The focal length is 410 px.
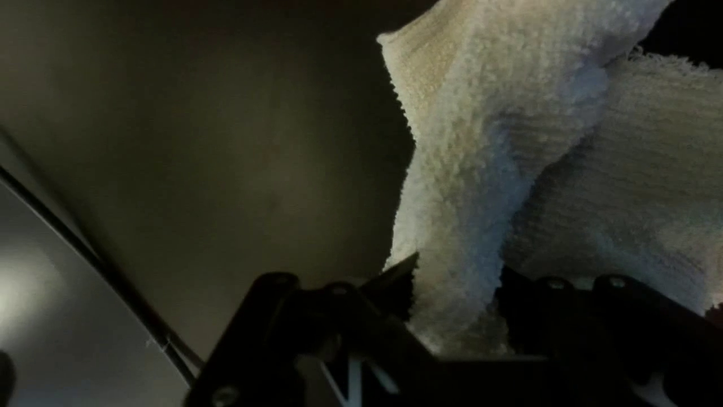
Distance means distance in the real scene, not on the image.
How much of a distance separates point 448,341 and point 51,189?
1.065 ft

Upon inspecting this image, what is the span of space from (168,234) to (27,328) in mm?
280

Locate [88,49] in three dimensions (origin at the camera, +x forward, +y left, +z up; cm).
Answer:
(24.1, 15.9, 9.1)

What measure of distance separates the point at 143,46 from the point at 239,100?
0.201 ft

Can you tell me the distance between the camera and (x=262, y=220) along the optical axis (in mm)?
264

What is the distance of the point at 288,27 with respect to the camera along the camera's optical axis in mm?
199

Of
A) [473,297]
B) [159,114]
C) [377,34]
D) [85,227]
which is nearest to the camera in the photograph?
[473,297]

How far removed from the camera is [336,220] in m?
0.246

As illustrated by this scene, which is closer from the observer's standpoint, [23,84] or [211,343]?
[23,84]

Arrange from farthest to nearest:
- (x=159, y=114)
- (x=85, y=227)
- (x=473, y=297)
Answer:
(x=85, y=227), (x=159, y=114), (x=473, y=297)

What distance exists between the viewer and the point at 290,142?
229mm

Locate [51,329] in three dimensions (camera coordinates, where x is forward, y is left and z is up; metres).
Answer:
(0.426, 0.319, -0.127)

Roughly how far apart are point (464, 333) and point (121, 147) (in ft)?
0.813

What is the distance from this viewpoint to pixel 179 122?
0.810 ft

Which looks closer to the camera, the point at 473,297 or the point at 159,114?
the point at 473,297

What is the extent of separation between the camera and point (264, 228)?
0.267 metres

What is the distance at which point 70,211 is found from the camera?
1.056ft

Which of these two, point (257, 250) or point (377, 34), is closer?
point (377, 34)

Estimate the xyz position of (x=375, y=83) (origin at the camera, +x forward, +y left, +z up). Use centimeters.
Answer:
(19.9, -0.6, 5.9)

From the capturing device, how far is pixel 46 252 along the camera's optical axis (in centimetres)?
36.0

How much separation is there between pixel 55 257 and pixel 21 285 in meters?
0.082

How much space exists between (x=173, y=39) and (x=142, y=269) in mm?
193

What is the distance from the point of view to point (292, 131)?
0.226 meters
